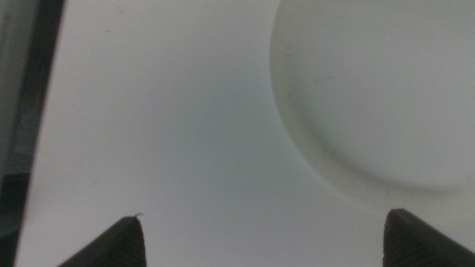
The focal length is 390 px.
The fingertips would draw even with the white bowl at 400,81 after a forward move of 13.7 cm.
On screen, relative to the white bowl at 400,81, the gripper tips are lower.
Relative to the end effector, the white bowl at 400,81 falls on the right.
